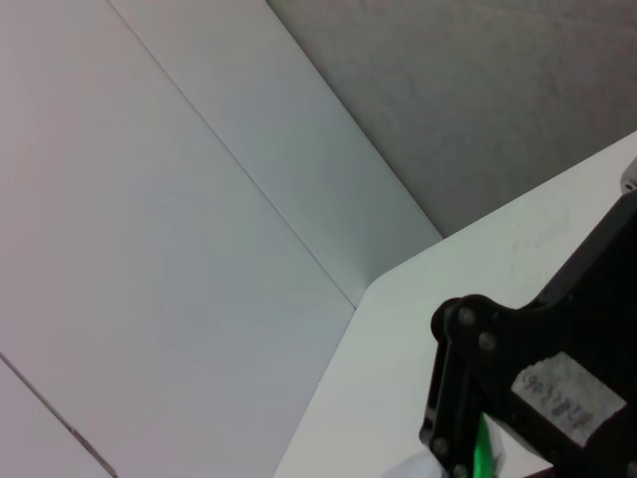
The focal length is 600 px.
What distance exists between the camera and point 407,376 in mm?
486

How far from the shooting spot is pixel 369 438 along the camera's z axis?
446 millimetres

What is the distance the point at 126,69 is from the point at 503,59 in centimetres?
42.6

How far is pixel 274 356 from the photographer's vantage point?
0.569m

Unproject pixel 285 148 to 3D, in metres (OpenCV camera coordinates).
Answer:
(-0.031, -0.109, 0.708)

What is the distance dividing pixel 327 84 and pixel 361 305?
0.322 meters

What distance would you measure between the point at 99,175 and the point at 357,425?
289mm

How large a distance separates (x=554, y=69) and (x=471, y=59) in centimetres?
9.5

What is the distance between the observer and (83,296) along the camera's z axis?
0.446 m

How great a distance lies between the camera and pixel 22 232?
43.0 cm

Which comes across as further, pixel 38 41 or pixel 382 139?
pixel 382 139

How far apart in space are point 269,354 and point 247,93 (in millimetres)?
306

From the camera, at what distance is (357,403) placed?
0.506 m

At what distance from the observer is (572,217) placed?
0.525 meters

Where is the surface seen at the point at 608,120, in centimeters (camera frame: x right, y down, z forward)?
(33.9, -13.8, 70.1)

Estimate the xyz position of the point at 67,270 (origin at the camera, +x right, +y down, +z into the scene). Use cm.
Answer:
(-17.8, 2.1, 44.4)

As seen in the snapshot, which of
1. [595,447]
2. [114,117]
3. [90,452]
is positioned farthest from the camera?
[114,117]

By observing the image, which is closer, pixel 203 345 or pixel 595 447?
pixel 595 447

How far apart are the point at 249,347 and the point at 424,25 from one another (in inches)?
17.60

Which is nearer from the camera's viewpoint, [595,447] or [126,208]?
[595,447]

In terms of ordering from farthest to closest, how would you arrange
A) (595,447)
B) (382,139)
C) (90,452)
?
1. (382,139)
2. (90,452)
3. (595,447)

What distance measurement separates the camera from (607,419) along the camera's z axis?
14.3 cm

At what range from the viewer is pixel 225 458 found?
1.590ft
